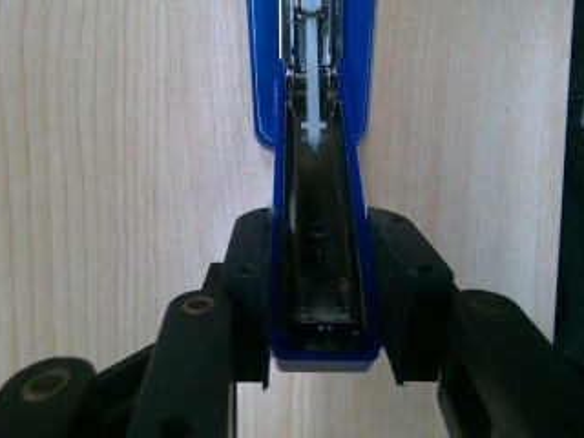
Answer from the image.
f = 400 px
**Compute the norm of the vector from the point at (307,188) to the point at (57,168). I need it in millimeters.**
141 millimetres

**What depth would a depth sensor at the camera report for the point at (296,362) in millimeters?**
84 millimetres

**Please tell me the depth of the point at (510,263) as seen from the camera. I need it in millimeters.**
180 millimetres

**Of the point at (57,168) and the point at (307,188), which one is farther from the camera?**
the point at (57,168)

